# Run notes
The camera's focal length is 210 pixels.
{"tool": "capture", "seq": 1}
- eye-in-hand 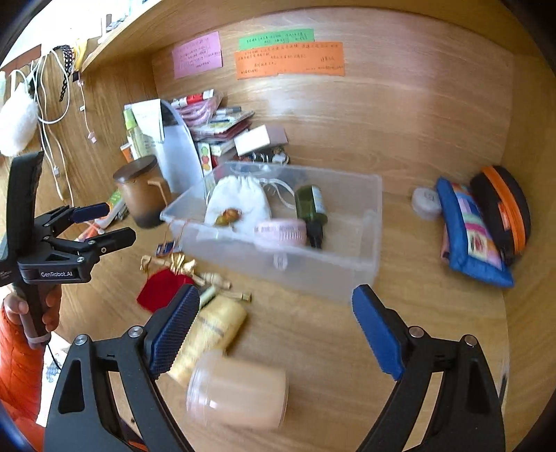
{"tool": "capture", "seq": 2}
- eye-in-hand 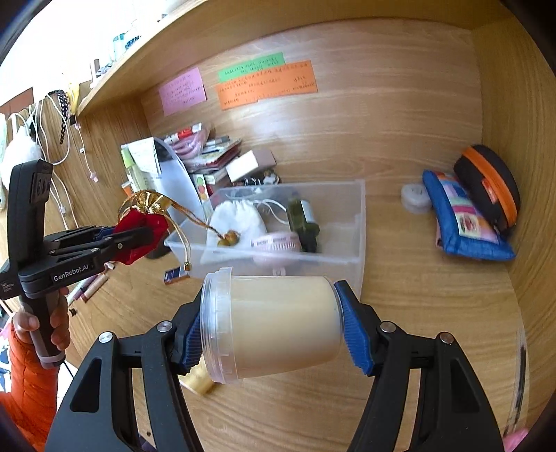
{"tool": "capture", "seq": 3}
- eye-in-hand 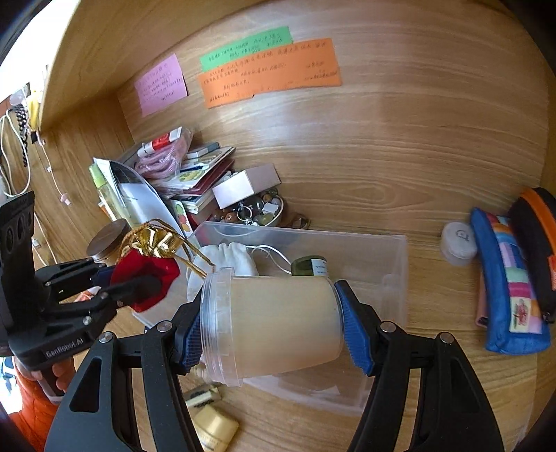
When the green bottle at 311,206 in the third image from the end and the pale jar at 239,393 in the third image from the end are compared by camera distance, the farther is the green bottle.
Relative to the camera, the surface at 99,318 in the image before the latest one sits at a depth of 265 millimetres.
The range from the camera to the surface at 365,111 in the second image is 307 millimetres.
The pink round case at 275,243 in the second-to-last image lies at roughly 246 millimetres from the camera.
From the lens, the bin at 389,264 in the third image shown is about 208 millimetres away.
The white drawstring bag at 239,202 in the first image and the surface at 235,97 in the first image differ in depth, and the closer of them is the white drawstring bag at 239,202 in the first image.
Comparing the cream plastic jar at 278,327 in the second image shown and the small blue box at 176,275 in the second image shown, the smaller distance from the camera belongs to the cream plastic jar.
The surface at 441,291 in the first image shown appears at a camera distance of 204 millimetres.
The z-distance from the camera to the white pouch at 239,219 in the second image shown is 347 millimetres.
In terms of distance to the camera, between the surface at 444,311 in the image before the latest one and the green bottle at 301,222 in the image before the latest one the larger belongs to the green bottle at 301,222 in the image before the latest one.
